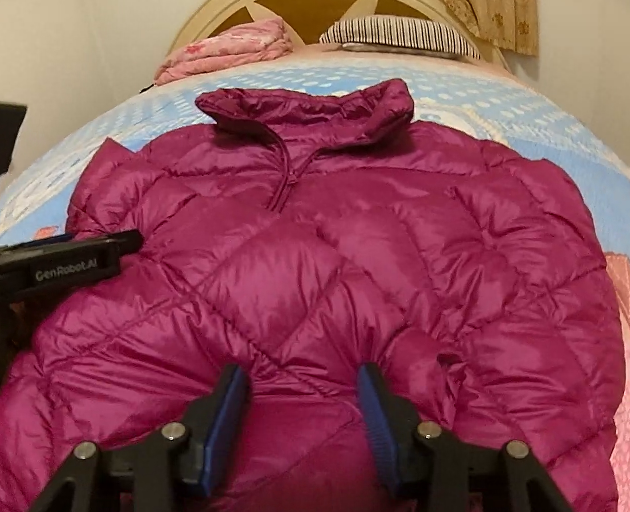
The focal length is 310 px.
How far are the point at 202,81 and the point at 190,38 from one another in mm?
903

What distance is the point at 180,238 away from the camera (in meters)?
0.157

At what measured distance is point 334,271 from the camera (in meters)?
0.136

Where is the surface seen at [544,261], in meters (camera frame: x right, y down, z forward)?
(0.121, -0.001, 0.129)

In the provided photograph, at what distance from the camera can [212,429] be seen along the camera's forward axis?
0.071 m

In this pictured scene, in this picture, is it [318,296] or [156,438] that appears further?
[318,296]

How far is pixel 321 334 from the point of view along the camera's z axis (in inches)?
4.71

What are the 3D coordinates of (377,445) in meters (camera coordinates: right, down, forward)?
(0.019, 0.055, 0.077)

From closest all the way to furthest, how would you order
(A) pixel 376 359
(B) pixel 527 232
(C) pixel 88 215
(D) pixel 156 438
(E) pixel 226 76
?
(D) pixel 156 438 < (A) pixel 376 359 < (B) pixel 527 232 < (C) pixel 88 215 < (E) pixel 226 76

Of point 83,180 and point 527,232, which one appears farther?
point 83,180

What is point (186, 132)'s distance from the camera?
286 millimetres

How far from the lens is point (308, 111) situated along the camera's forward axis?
0.328 meters

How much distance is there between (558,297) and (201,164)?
267mm

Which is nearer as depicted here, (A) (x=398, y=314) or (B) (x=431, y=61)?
(A) (x=398, y=314)

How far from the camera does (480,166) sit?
21.3cm

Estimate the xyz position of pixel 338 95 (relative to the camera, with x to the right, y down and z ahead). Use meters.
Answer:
(0.042, -0.274, 0.474)

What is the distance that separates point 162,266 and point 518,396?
170mm

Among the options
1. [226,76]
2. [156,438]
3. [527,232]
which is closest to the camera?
[156,438]

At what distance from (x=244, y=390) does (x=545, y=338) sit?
127 mm

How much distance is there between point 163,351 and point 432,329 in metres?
0.114

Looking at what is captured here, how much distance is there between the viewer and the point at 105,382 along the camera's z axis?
0.101 meters

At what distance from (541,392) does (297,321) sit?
0.104 meters

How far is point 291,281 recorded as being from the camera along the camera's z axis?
0.131 meters
